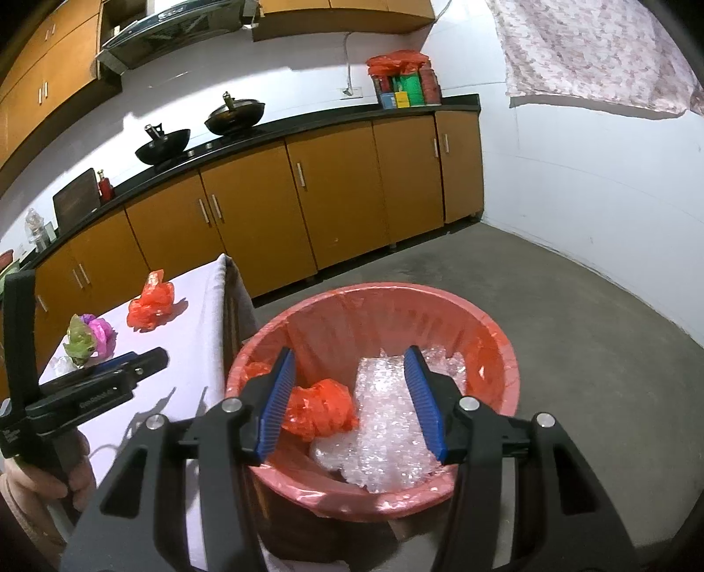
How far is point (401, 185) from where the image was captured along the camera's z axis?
129.2 cm

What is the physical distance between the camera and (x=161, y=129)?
2.871 ft

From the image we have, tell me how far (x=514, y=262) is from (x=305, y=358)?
1.252 meters

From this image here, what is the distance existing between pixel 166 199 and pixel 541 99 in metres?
1.787

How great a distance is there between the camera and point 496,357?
219 millimetres

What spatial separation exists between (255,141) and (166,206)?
0.460m

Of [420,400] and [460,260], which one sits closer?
[420,400]

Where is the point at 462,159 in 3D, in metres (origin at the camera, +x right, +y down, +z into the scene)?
(0.651, -0.741, 1.348)

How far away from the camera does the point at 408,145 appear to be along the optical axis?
3.943 ft

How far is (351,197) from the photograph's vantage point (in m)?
1.224

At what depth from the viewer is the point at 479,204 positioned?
1.548 m

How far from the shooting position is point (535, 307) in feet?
2.943

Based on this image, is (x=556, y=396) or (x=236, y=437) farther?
(x=556, y=396)

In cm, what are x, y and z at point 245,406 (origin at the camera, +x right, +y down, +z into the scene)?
(-3.2, 3.7, 7.3)

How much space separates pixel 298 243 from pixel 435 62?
156.1cm

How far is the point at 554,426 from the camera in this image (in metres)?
0.057

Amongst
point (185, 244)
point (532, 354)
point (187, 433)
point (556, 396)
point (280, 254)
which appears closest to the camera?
point (187, 433)

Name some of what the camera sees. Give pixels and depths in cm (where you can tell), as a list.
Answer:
- red-lined trash bin [497, 352]: 22.2 cm
- crumpled red bag [323, 409]: 27.9 cm
- wrapper [88, 336]
